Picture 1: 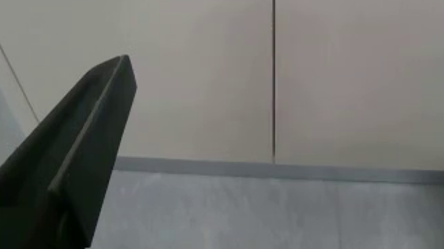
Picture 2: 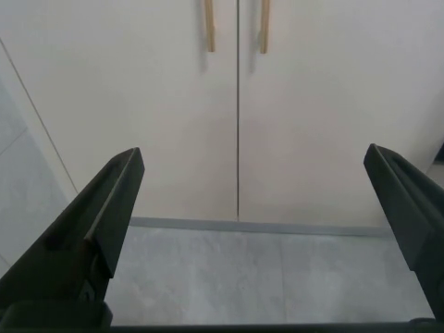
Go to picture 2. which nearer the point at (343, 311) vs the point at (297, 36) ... point at (297, 36)
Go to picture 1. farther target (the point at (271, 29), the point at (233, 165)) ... point at (233, 165)
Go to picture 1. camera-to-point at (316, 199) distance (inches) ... 33
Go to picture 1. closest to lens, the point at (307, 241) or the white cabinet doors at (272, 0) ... white cabinet doors at (272, 0)
